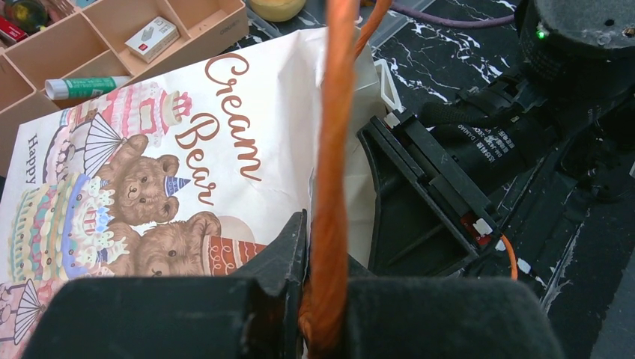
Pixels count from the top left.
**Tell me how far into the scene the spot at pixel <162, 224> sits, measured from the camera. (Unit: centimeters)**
18.4 centimeters

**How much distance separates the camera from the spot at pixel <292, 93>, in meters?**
0.183 meters

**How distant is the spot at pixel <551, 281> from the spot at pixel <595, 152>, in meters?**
0.174 meters

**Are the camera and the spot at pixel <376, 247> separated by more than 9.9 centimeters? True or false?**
True

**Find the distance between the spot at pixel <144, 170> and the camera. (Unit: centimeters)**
19.6 centimeters

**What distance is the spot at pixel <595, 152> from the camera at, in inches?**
15.0 inches

